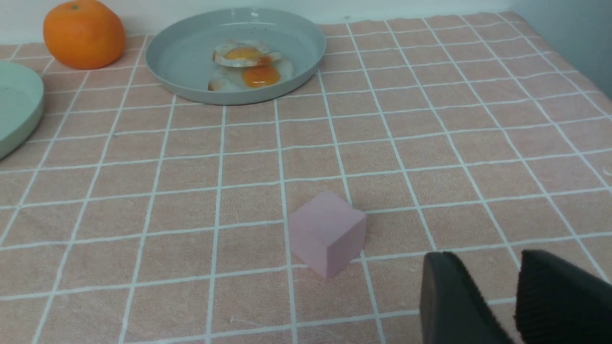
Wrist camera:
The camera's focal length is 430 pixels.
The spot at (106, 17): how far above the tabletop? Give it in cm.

4.7 cm

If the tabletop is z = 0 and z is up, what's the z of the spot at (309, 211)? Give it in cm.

3.5 cm

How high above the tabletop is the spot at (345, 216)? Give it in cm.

3.5 cm

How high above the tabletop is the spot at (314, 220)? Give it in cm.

3.5 cm

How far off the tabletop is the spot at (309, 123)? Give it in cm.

0.0 cm

